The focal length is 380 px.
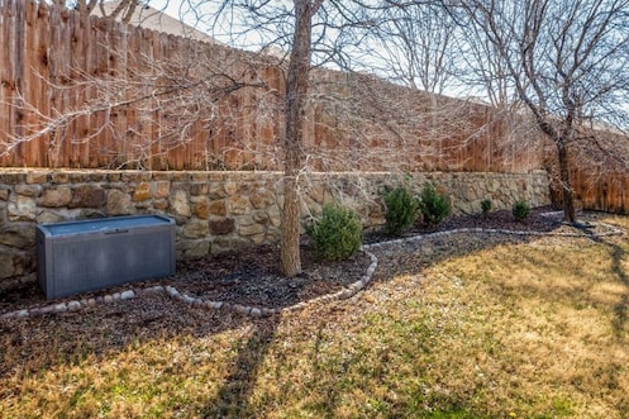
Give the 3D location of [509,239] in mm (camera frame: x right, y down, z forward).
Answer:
(3051, 469, 5827)

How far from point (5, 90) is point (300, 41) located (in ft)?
8.95

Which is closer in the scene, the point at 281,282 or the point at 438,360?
the point at 438,360

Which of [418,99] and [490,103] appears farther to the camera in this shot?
[490,103]

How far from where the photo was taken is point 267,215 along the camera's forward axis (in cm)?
502

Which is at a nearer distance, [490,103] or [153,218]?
[153,218]

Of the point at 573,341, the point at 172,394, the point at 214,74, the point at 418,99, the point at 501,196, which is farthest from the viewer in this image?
the point at 501,196

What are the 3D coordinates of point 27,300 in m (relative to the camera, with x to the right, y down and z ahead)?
(-2.33, 0.73, 3.36)

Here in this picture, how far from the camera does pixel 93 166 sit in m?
4.10

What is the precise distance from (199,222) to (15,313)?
5.96ft

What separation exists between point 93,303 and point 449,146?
664 centimetres

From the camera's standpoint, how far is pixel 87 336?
2.75 metres

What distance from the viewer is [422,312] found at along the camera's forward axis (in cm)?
321

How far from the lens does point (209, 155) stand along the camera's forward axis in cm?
471

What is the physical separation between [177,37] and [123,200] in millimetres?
2027

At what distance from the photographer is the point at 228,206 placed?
15.4ft

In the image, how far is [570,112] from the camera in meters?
6.31

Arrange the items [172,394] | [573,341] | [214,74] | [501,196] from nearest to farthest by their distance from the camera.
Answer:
[172,394], [573,341], [214,74], [501,196]

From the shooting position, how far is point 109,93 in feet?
11.5

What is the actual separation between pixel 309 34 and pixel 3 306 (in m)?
3.38

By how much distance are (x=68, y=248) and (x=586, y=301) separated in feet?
15.2

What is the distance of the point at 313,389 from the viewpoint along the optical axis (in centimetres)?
225

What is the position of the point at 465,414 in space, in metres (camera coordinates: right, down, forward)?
(0.81, 1.10, 2.07)
